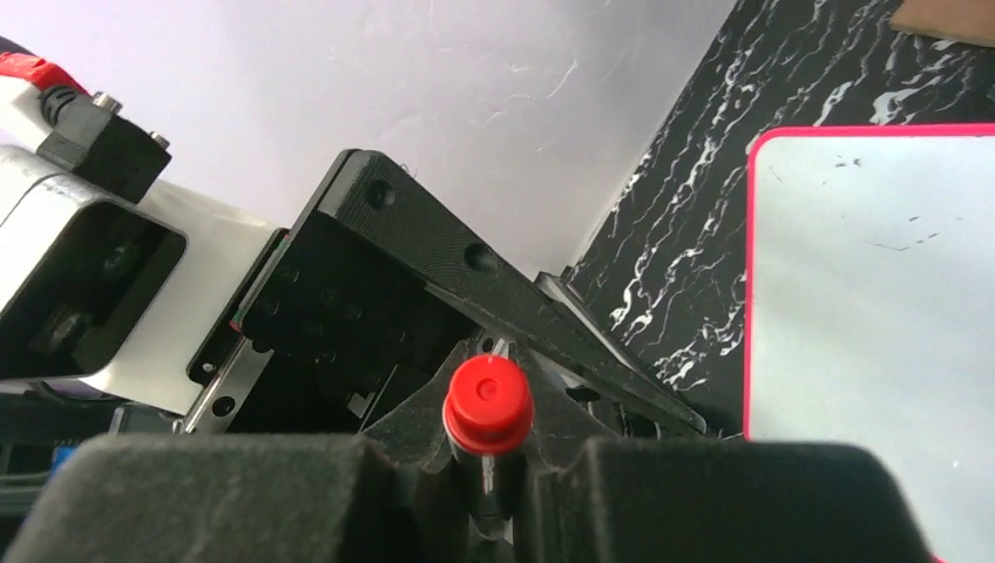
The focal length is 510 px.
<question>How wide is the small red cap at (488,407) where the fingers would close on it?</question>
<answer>About 1.4cm across.</answer>
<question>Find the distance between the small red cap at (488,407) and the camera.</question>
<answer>It's 7.6cm away.</answer>
